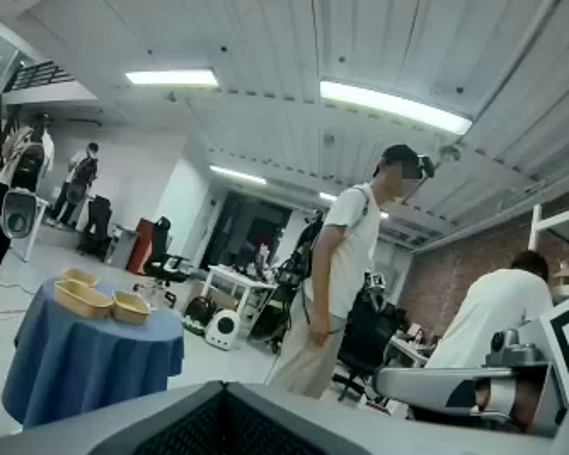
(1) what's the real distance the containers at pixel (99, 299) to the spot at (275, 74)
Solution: around 2.72 meters
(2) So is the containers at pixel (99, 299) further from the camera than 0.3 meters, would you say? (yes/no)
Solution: yes
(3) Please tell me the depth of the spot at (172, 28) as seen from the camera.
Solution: around 2.15 meters
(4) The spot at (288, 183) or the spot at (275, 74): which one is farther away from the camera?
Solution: the spot at (288, 183)
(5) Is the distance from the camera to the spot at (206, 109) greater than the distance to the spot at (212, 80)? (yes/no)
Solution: yes
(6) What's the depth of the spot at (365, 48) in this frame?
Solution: around 1.96 meters
